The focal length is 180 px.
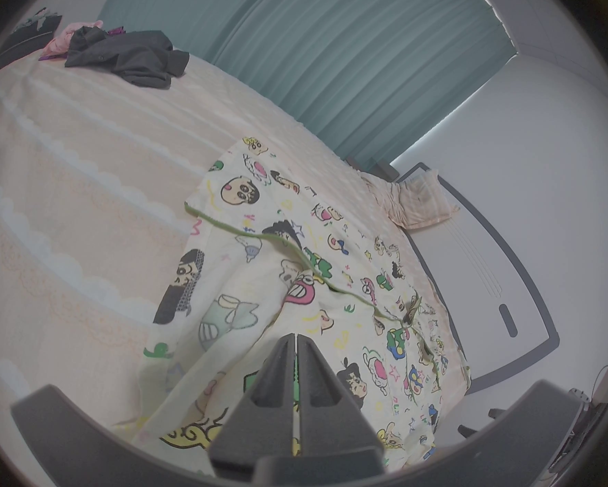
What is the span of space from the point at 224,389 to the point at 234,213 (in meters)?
0.14

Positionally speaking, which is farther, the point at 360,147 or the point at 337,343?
the point at 360,147

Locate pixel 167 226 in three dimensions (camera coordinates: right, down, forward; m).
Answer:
(-0.104, -0.013, 0.115)

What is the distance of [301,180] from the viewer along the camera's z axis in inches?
13.15

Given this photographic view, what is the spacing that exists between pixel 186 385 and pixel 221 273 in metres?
0.07

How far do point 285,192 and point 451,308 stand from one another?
3.086ft

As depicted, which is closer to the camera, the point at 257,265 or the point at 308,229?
the point at 257,265

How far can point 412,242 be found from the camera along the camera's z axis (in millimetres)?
1010

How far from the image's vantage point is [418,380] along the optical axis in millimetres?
215

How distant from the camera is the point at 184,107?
22.8cm

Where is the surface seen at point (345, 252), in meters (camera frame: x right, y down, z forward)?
(0.067, 0.015, 0.287)

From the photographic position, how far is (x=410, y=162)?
1.34 meters

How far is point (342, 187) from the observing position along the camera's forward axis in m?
0.58

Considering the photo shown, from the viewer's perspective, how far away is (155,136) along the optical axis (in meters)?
0.15

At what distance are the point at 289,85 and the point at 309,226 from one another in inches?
55.03

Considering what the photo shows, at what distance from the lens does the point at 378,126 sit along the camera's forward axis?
1.31 m

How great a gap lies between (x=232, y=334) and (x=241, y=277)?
0.150 feet

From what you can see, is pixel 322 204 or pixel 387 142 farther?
pixel 387 142

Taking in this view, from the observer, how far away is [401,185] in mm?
1165

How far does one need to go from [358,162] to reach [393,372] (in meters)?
1.73

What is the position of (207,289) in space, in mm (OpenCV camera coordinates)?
(-63, 30, 104)

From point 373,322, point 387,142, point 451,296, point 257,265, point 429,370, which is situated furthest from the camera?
point 387,142

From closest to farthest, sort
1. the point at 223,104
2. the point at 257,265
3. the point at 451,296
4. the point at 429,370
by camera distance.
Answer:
the point at 257,265 → the point at 429,370 → the point at 223,104 → the point at 451,296
